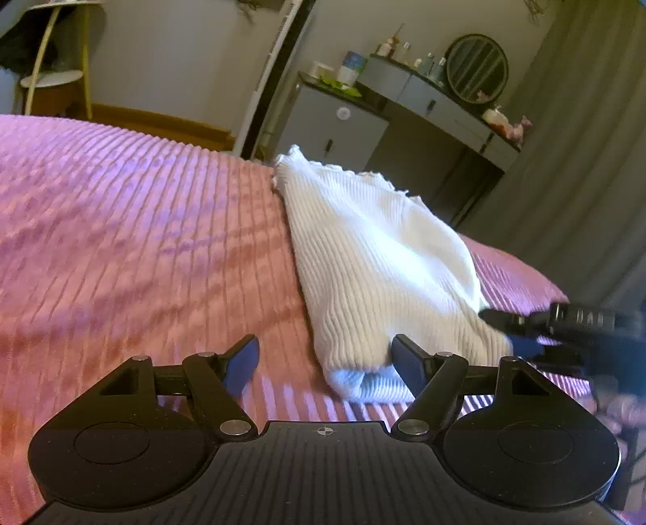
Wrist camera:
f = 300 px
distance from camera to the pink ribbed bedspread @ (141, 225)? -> 19.7 cm
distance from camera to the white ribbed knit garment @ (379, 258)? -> 19.1 cm
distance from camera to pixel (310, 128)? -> 110.0 cm
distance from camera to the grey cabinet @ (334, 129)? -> 111.6 cm
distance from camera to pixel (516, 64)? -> 118.0 cm
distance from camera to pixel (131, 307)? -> 15.2 cm
